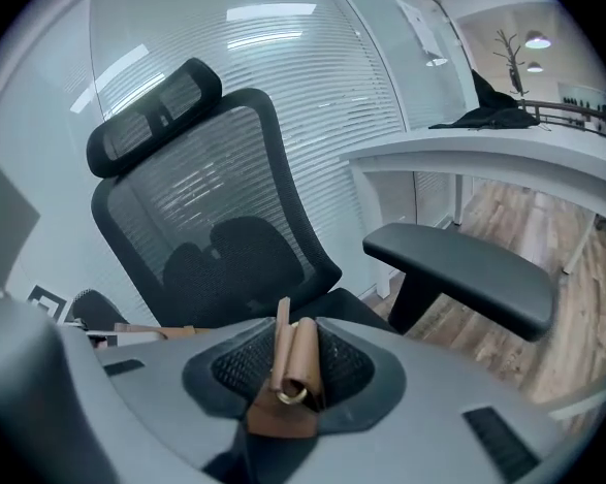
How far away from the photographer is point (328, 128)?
0.46 meters

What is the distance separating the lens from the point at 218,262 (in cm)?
30.3

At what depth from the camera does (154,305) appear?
27.0 cm

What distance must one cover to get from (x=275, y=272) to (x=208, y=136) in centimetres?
34.3

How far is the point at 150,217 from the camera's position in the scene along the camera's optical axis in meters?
0.26

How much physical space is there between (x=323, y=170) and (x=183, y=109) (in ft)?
1.44

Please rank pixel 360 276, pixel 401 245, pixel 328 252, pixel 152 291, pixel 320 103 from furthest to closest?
pixel 360 276
pixel 328 252
pixel 320 103
pixel 152 291
pixel 401 245

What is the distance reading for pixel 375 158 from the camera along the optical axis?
0.38 m

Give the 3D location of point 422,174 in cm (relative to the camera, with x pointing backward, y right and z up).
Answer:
(-70.6, 66.2, 36.3)

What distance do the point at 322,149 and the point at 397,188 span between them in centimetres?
43.3

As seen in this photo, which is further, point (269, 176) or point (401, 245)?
point (269, 176)

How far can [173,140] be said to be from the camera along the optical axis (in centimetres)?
25.2

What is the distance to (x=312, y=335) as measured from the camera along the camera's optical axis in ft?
0.32

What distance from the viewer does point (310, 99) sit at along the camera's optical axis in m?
0.40

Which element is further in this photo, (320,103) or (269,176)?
(320,103)

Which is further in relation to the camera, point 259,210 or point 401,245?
point 259,210

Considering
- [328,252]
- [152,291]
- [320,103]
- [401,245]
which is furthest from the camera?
[328,252]

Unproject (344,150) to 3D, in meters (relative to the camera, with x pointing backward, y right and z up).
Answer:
(-0.504, 0.151, 0.328)

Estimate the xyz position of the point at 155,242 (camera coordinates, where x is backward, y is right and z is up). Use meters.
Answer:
(-0.269, -0.333, -0.002)

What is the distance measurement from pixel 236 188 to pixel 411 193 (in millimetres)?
835

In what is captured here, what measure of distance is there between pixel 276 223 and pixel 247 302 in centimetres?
19.3

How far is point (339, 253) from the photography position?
65.0 centimetres

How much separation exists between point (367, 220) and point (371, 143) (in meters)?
0.29
